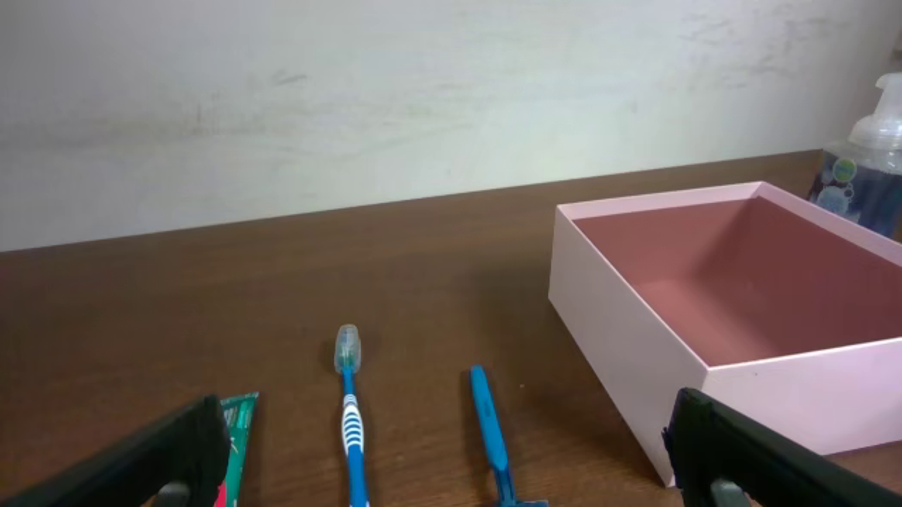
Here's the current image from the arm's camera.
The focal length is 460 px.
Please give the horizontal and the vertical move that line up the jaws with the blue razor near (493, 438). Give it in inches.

Shift it 1.0 inches right and 6.1 inches down.

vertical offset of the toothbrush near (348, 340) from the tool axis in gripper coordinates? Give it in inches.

It's 5.6 inches down in the gripper's frame.

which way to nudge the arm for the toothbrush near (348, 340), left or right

Left.

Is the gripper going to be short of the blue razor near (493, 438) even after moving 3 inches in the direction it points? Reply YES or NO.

YES

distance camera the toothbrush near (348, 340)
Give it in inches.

13.9 inches, roughly.

